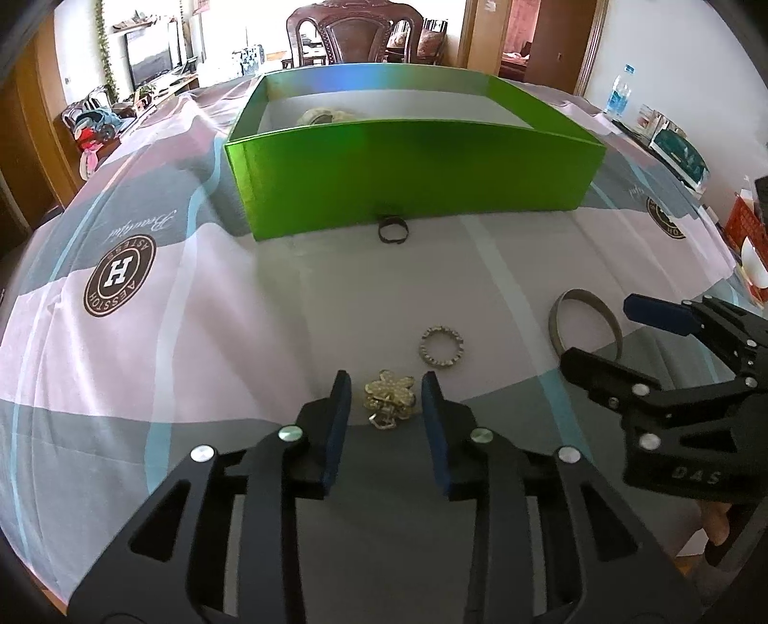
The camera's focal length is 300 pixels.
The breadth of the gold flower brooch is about 2.2 centimetres.
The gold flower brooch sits 12.1 centimetres from the camera.
